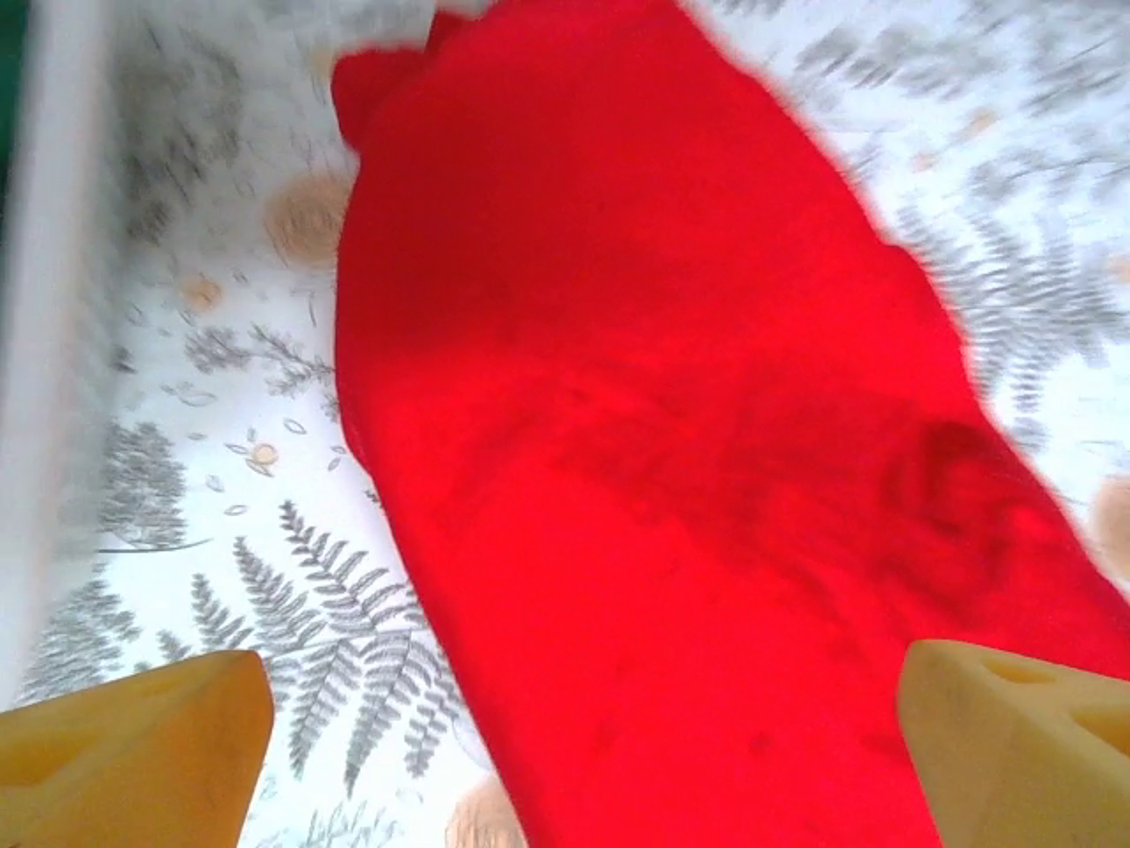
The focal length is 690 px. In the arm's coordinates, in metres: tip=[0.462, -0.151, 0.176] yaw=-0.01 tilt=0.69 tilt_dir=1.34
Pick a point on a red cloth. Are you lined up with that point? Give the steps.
Red cloth: pixel (671, 442)
Spot straight below the gripper: (509, 619)
Error right in the picture: about 0.060 m
Error up in the picture: about 0.063 m
Picture right, in the arm's axes = (cos(yaw), sin(yaw)) = (cos(-0.01), sin(-0.01)) = (1.000, -0.010)
Picture up, in the arm's axes = (-sin(yaw), cos(yaw)) = (0.010, 1.000)
Move = error right * picture right + error up * picture up = 0.060 * (1.000, -0.010) + 0.063 * (0.010, 1.000) = (0.061, 0.062) m
Target = tip + move = (0.462, -0.151) + (0.061, 0.062) = (0.523, -0.089) m
Distance to move = sqrt(0.061^2 + 0.062^2) = 0.087 m
Lined up (within 0.02 m)? 0.087 >= 0.02, so no
